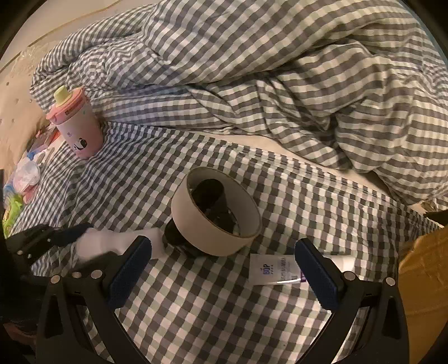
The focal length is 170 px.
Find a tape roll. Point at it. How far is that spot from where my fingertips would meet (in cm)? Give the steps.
Where the fingertips would meet: pixel (225, 235), depth: about 12.9 cm
Tape roll: pixel (201, 233), depth: about 12.6 cm
Ahead = object depth - fingertip depth = 12.6 - 12.9 = -0.3 cm
Right of the fingertips: about -1.8 cm
Down from the fingertips: about -0.3 cm
Total distance = sqrt(ahead^2 + right^2 + down^2) = sqrt((-0.3)^2 + (-1.8)^2 + (-0.3)^2) = 1.8 cm
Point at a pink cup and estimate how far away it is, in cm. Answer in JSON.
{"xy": [80, 133], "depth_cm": 23.5}
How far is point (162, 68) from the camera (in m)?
0.194
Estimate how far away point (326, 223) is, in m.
0.178
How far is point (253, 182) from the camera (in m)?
0.213
